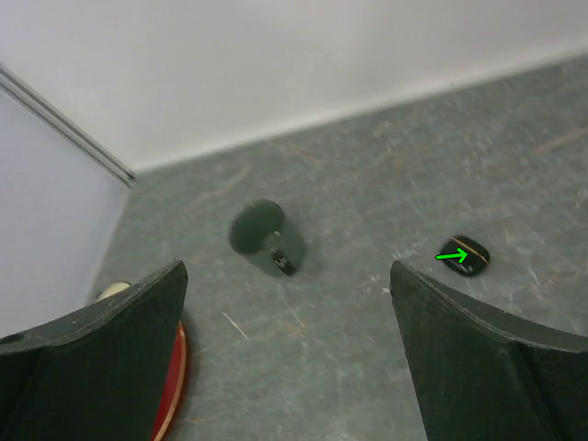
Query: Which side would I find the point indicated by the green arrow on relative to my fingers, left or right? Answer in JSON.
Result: {"result": "right"}
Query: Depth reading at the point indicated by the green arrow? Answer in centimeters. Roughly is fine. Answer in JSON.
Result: {"result_cm": 43}
